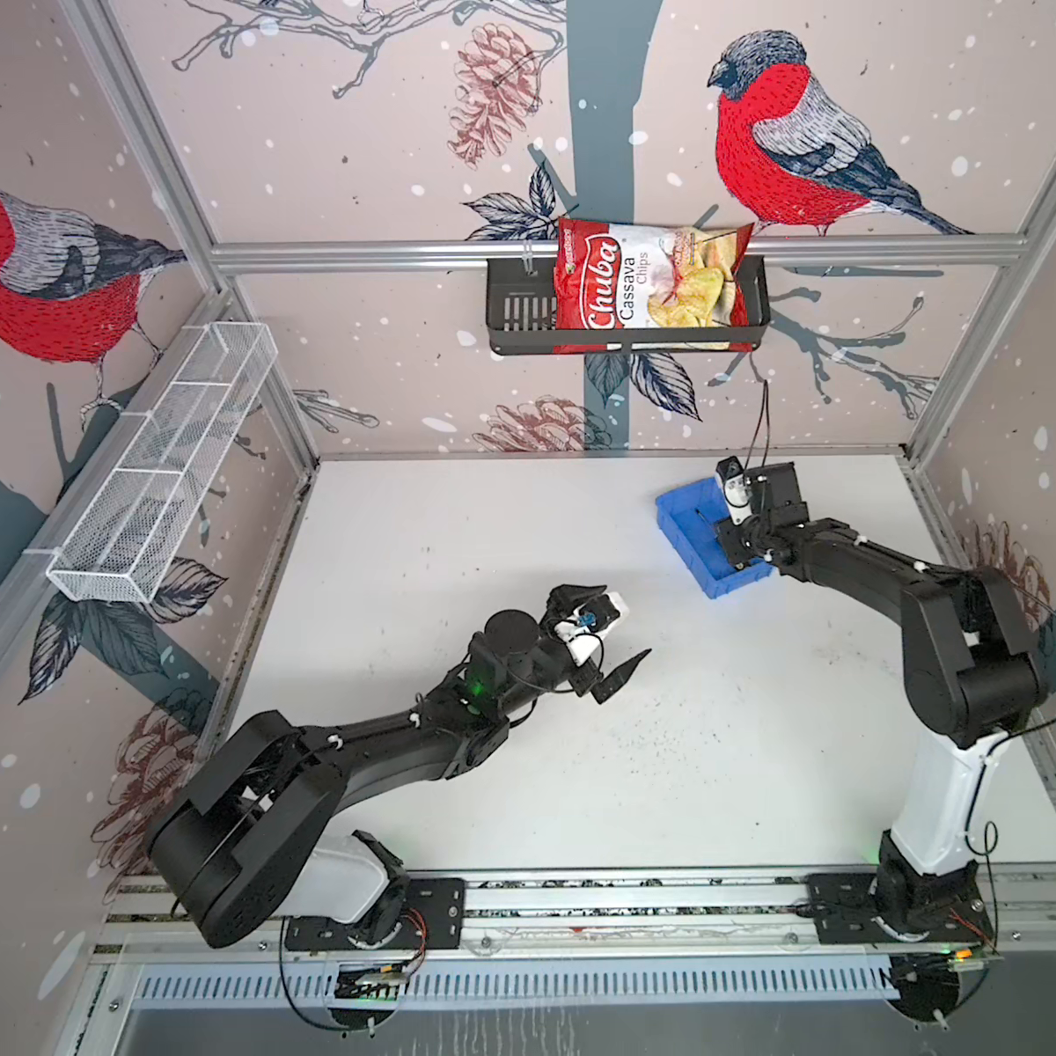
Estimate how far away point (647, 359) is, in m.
1.132
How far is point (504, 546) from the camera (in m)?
1.092
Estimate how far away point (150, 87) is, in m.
0.790
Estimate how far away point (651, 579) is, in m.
1.075
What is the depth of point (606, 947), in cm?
73.4
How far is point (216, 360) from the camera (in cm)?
92.7
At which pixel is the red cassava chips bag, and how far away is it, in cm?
(607, 275), 89.2 cm
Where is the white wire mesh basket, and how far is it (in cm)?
(118, 553), 70.5 cm
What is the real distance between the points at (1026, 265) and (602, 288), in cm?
63.6
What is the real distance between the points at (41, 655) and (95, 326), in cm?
37.8
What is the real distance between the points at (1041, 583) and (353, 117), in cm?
116.6
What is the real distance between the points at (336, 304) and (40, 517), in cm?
52.2
